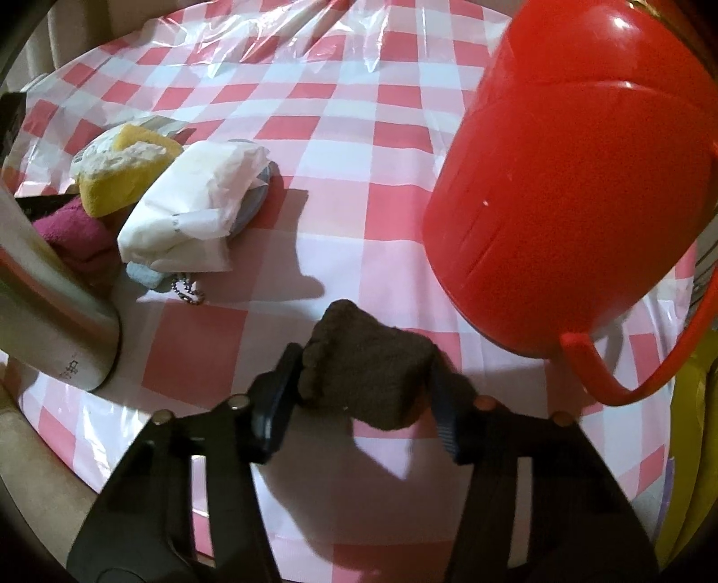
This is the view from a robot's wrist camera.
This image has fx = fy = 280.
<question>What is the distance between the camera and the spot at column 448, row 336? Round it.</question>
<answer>5 in from the camera.</answer>
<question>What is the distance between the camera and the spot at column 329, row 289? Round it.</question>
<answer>6 in from the camera.</answer>
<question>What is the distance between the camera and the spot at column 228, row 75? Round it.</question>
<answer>12 in from the camera.</answer>
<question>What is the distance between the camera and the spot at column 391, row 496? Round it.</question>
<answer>4 in from the camera.</answer>
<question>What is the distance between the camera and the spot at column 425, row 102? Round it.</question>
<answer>11 in from the camera.</answer>
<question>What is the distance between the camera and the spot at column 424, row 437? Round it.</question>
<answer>4 in from the camera.</answer>
